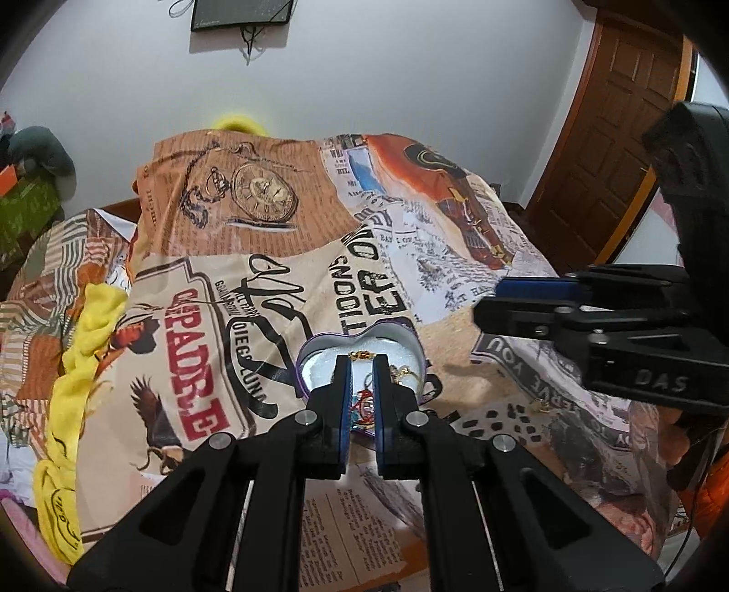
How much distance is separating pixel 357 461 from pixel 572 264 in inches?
80.51

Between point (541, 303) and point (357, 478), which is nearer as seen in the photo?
point (541, 303)

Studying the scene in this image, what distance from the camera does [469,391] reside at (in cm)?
20.2

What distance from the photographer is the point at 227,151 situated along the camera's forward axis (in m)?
0.405

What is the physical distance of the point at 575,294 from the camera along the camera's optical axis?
120mm

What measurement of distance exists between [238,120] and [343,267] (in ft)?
3.710

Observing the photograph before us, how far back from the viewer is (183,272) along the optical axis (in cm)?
33.5

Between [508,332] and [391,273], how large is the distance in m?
0.215

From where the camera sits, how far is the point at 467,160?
5.103 feet

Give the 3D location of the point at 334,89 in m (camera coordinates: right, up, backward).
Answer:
(-0.140, 0.921, -1.017)

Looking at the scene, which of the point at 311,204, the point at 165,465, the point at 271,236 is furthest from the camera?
the point at 311,204

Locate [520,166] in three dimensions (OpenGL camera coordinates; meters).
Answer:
(1.155, 0.952, -1.708)

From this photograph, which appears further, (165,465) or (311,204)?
(311,204)

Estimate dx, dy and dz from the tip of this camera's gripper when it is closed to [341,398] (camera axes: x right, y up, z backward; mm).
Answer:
(-8, -1, 40)

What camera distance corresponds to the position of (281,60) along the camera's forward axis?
32.58 inches

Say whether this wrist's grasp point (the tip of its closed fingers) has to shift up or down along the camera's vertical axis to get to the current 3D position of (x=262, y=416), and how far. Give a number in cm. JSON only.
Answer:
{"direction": "down", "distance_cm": 6.2}

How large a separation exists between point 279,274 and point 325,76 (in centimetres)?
112.0

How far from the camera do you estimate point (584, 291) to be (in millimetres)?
120

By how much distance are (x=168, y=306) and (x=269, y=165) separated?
33.9 centimetres

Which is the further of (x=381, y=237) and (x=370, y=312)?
(x=381, y=237)

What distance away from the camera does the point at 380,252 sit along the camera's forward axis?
34.3cm

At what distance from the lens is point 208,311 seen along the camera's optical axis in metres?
0.238

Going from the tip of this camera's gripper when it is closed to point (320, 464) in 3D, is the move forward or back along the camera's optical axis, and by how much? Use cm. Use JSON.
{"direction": "back", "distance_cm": 6.5}

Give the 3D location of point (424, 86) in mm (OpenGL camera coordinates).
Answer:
(299, 1048, -1107)

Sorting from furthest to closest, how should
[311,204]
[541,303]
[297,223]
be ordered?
[311,204] > [297,223] > [541,303]

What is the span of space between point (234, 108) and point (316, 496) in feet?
4.349

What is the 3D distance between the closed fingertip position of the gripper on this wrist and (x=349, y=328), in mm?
126
